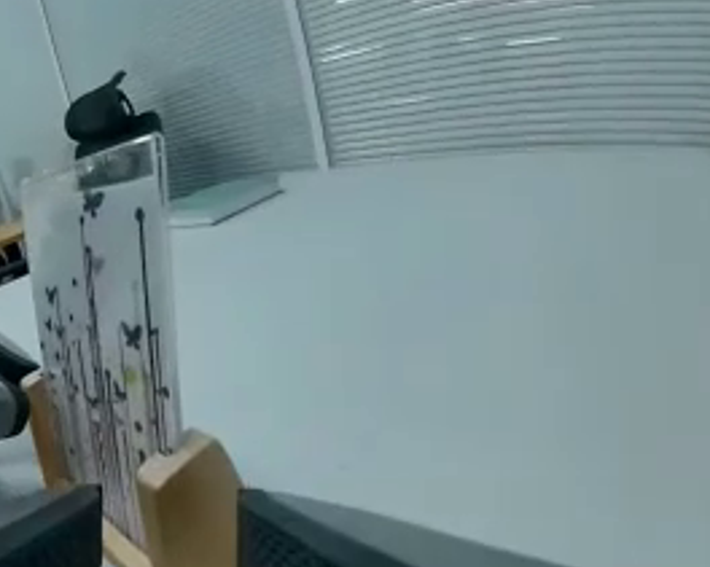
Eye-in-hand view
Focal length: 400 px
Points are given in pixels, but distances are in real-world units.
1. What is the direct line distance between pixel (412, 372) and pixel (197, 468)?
about 164 mm
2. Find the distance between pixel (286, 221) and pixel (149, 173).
about 536 mm
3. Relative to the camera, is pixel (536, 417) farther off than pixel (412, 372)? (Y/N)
N
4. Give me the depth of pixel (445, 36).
about 881 mm
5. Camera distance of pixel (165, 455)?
about 109 mm
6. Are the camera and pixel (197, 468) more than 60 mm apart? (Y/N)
Y
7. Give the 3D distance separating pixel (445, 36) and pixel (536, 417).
about 909 mm
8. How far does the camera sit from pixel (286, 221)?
about 619 mm
